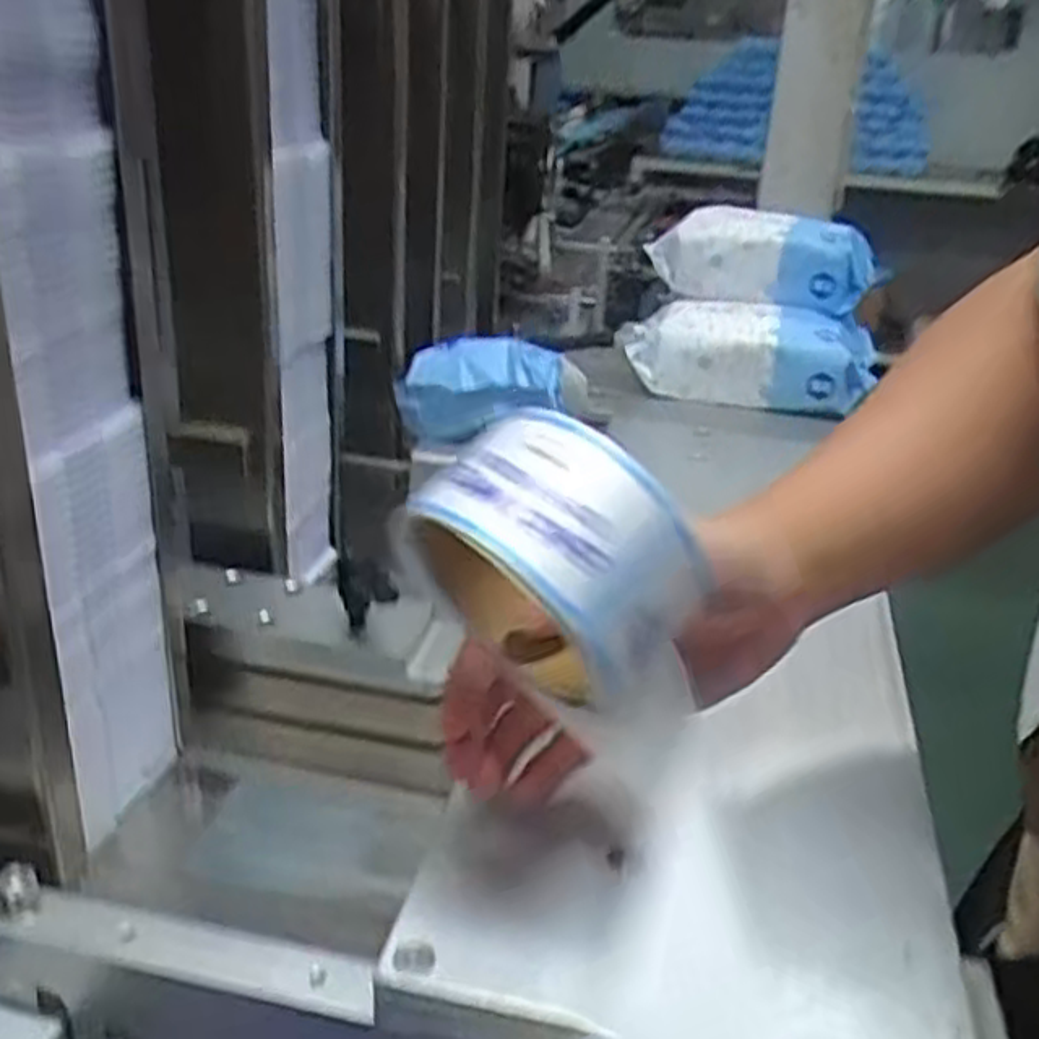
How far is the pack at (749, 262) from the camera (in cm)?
89.9
